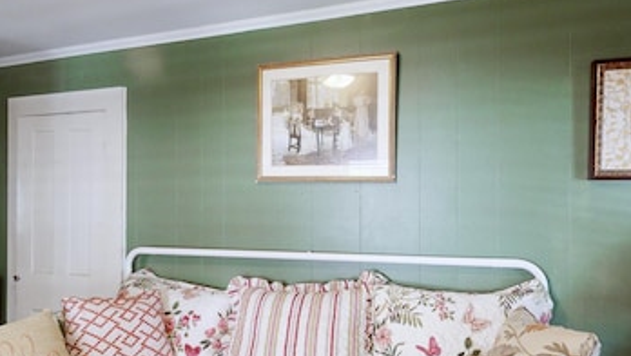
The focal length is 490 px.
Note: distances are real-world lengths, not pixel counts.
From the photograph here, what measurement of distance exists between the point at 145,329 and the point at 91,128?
140 centimetres

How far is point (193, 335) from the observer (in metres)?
2.20

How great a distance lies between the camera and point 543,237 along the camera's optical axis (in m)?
2.04

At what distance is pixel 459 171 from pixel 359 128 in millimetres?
502

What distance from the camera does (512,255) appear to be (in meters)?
2.07

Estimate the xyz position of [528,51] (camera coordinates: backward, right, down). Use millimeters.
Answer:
(-2094, 907, -531)

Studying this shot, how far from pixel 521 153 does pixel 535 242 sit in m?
0.38

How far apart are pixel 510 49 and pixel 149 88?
75.3 inches

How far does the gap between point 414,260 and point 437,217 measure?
0.22m

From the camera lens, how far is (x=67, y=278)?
295 cm

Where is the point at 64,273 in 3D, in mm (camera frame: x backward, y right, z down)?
(-2958, -1543, 590)

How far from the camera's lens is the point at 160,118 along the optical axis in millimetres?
2768

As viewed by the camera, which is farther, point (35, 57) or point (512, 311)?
point (35, 57)

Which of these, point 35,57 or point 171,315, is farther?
point 35,57

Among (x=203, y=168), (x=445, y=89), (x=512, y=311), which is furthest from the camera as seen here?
(x=203, y=168)

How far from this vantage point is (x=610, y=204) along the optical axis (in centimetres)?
196

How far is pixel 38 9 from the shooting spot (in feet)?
7.93

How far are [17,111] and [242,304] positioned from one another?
2.08 meters

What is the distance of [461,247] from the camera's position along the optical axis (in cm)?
215

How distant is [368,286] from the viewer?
2165 millimetres

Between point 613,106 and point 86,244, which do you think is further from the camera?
point 86,244

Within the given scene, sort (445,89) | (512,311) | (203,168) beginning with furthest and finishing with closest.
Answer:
1. (203,168)
2. (445,89)
3. (512,311)

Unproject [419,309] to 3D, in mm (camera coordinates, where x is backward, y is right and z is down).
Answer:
(-1970, 428, 543)
